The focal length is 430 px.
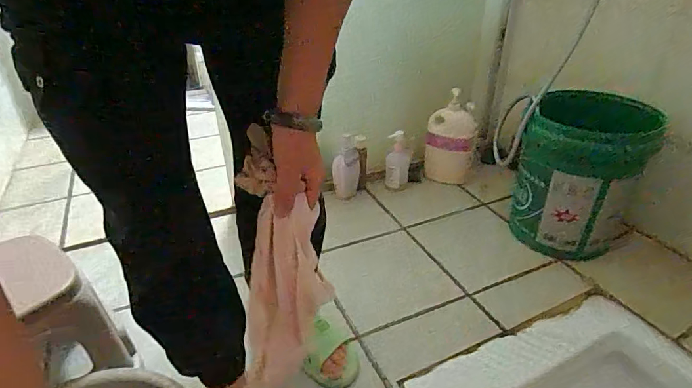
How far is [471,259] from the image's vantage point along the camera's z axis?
130.1 centimetres

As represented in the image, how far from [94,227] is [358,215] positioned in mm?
766

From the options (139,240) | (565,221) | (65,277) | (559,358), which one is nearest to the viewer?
(139,240)

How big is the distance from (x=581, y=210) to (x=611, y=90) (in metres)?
0.368

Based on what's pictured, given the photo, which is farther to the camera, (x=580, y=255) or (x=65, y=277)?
(x=580, y=255)

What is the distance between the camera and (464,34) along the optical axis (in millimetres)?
1339

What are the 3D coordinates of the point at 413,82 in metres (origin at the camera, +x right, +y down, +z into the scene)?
(0.216, -0.355, 1.358)

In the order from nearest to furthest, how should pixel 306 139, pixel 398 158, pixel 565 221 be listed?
1. pixel 306 139
2. pixel 565 221
3. pixel 398 158

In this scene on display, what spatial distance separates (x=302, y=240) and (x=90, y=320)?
1.491 ft

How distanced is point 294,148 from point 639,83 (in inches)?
40.87

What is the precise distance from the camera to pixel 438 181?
1484 mm

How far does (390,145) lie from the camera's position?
4.461 feet

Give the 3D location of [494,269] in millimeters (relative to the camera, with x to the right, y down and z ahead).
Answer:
(430, 218, 1239)

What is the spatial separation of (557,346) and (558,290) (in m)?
0.171

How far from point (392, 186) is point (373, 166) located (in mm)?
88

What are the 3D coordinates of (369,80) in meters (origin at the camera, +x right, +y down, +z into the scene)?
(0.075, -0.354, 1.338)

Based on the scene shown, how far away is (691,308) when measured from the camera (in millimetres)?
1033

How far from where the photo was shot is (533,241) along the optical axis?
45.28 inches

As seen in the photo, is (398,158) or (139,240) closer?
(139,240)

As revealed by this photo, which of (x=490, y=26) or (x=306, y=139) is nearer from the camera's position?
(x=306, y=139)

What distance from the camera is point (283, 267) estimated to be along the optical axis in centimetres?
50.7

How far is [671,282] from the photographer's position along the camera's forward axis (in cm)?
109.5

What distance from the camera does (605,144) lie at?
39.12 inches
